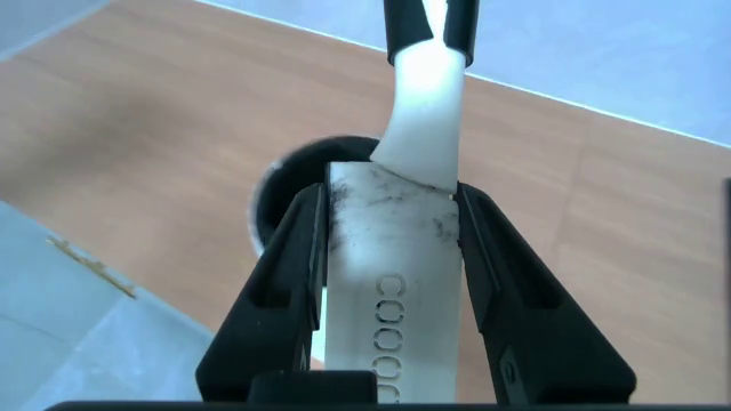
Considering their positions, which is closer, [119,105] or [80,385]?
[119,105]

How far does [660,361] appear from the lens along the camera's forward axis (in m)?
0.40

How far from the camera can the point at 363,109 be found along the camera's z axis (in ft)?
2.22

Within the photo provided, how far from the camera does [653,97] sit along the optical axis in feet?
1.81

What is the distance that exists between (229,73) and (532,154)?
0.62m

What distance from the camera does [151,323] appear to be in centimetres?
130.2

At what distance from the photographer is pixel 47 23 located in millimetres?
777

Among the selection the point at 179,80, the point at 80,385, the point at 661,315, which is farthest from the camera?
the point at 80,385

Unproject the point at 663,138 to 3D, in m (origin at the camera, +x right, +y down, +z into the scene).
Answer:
(0.470, -0.107, 0.575)

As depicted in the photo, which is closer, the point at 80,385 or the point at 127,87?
the point at 127,87

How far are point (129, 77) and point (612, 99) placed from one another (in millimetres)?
937

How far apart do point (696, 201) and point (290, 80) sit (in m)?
0.71

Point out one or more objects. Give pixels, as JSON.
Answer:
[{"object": "white knife", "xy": [395, 299]}]

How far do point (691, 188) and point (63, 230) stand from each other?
3.053 ft

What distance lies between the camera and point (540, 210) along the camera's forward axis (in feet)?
1.73

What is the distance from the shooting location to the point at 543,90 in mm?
624

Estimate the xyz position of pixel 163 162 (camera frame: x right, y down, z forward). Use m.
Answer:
(-0.339, -0.075, 0.631)

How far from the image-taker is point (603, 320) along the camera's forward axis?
43.0 cm
